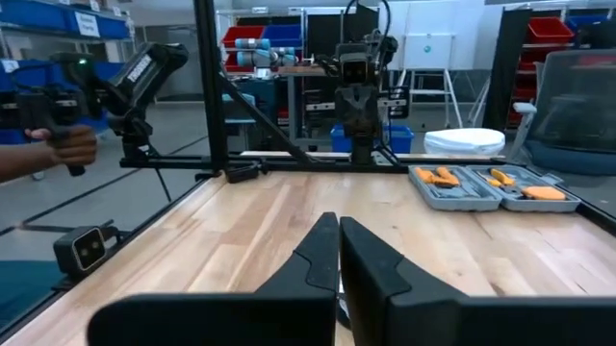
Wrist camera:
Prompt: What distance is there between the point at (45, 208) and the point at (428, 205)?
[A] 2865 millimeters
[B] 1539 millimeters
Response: A

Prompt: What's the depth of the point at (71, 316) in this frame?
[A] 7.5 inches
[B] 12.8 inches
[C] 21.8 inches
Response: B

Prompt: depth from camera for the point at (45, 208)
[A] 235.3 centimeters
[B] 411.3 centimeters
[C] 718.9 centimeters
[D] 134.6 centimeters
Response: A

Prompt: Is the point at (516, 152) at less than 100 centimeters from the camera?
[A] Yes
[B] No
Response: B

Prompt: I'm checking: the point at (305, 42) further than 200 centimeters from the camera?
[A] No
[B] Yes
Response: B

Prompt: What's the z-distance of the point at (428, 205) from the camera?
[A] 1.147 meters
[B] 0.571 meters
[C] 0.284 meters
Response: B

